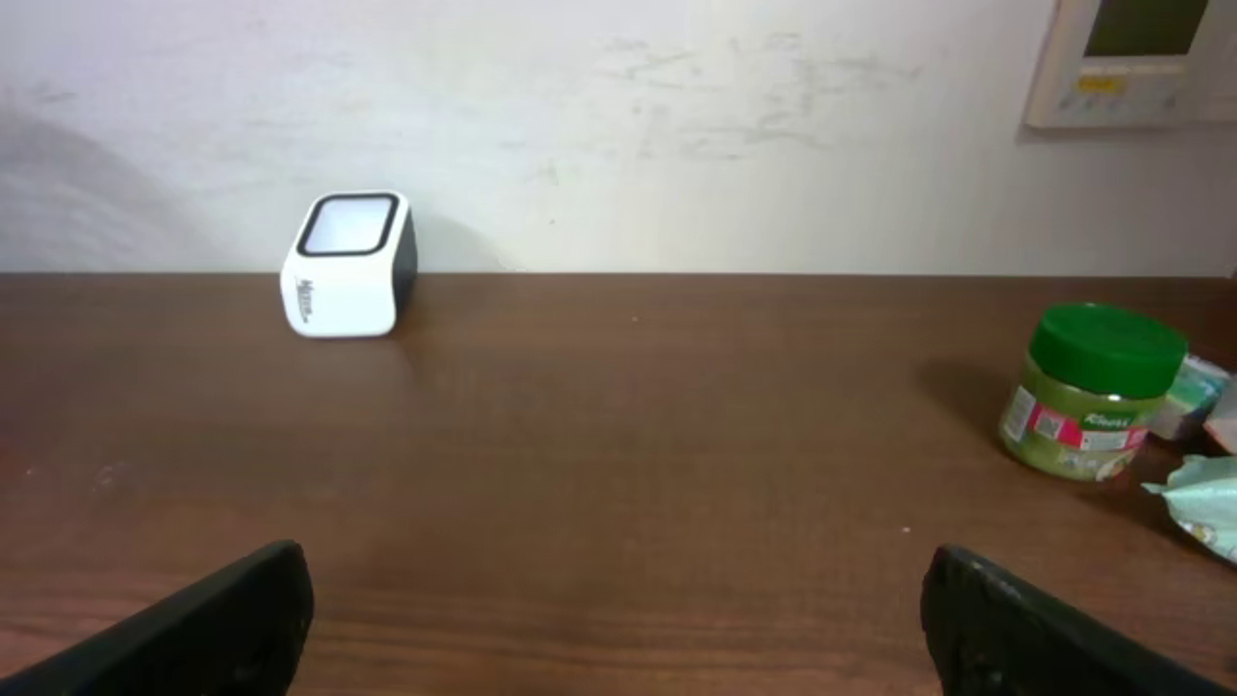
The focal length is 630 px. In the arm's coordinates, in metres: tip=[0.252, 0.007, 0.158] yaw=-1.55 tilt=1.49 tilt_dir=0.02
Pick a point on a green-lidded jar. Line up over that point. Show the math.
Green-lidded jar: pixel (1106, 356)
Where the gripper would land: below the picture
Error right in the picture ≈ 0.248 m
Error up in the picture ≈ 0.210 m
Picture right, in the arm's axes = (cos(yaw), sin(yaw)) = (cos(-1.55), sin(-1.55)) = (0.021, -1.000)
Picture up, in the arm's axes = (-sin(yaw), cos(yaw)) = (1.000, 0.021)
Move = error right × picture right + error up × picture up = 0.248 × (0.021, -1.000) + 0.210 × (1.000, 0.021) = (0.215, -0.244) m
New position = tip + move = (0.252, 0.007) + (0.215, -0.244) = (0.467, -0.237) m
Distance to move = √(0.215² + (-0.244)²) = 0.325 m
Lined up to begin with (within 0.02 m)? 0.325 ≥ 0.02, so no
